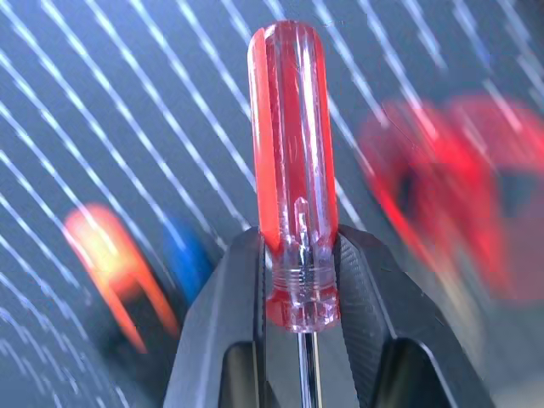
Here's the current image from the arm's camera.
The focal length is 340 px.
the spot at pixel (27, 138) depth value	18.6 centimetres
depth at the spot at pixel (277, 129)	9.4 centimetres
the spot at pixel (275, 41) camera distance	9.3 centimetres
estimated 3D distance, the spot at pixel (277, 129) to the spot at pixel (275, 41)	2.5 centimetres
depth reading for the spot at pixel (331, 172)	9.8 centimetres
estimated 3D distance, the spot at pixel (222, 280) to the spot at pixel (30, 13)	19.0 centimetres
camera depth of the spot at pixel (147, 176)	19.6 centimetres
